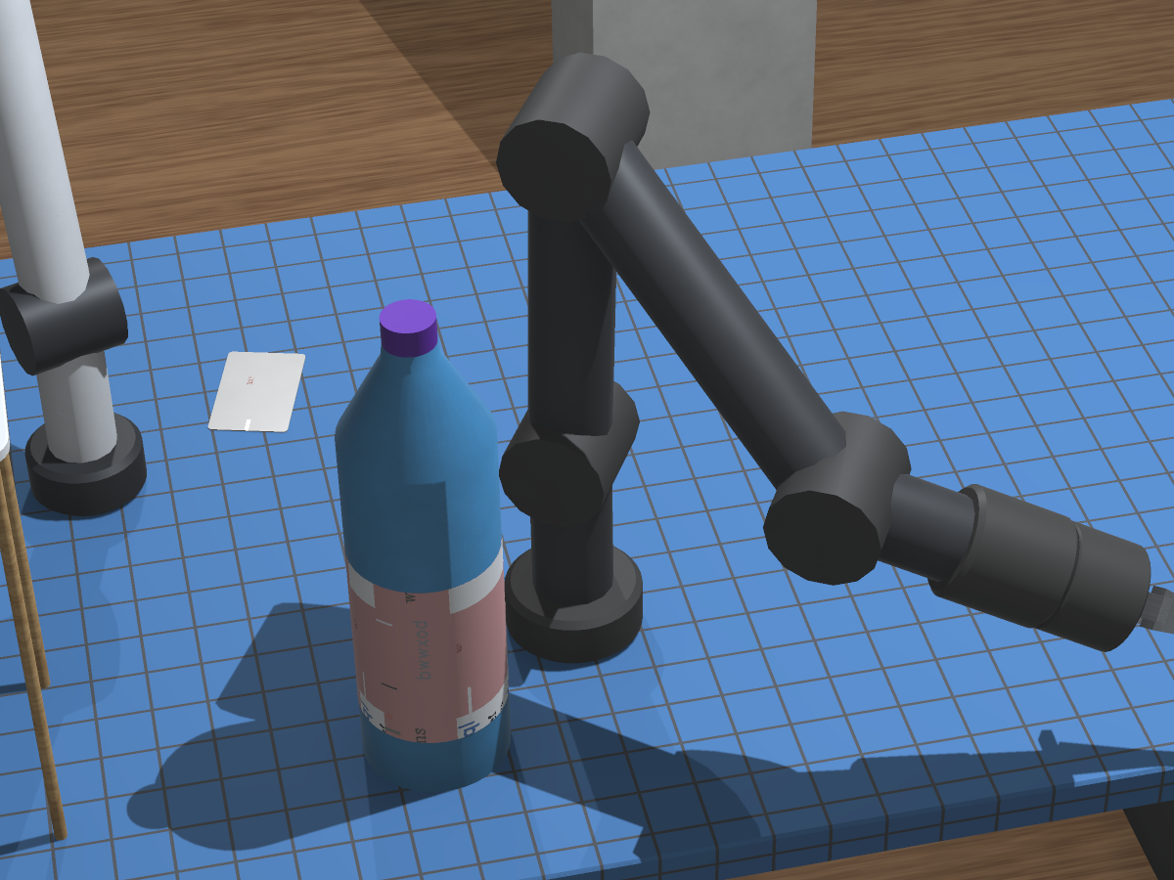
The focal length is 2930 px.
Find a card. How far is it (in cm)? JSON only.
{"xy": [257, 392], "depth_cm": 199.5}
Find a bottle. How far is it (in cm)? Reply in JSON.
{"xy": [424, 562], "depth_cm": 159.0}
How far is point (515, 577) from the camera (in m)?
1.793
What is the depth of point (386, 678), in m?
1.652
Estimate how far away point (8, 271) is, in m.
2.112
